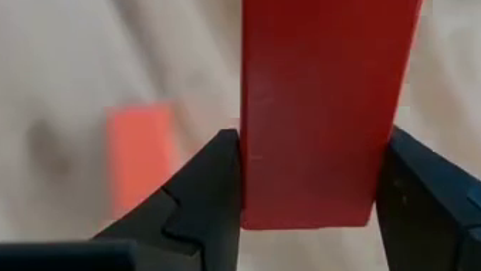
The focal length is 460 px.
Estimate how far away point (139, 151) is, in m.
0.223
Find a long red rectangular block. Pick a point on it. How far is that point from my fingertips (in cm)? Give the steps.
Where the fingertips would meet: at (305, 146), depth: about 10.9 cm
Long red rectangular block: at (331, 7), depth: about 7.8 cm
Forward = object depth - fingertip depth = 7.8 - 10.9 = -3.1 cm
Right of the fingertips: about 0.1 cm
Down from the fingertips: about -2.9 cm
Straight-line distance = sqrt(forward^2 + right^2 + down^2) = sqrt((-3.1)^2 + 0.1^2 + (-2.9)^2) = 4.2 cm
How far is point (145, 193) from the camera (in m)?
0.221
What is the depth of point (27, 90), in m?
0.247
